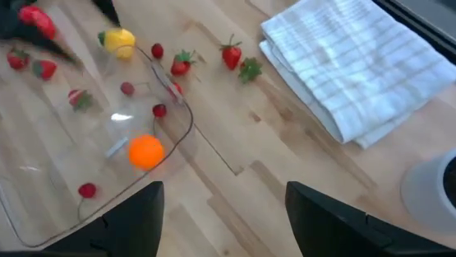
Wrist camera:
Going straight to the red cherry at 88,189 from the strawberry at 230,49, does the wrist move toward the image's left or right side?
left
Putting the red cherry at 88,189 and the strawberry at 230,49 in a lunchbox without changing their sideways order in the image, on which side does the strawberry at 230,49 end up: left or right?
right
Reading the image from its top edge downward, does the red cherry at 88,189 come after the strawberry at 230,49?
yes
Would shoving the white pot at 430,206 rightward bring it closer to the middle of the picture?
no
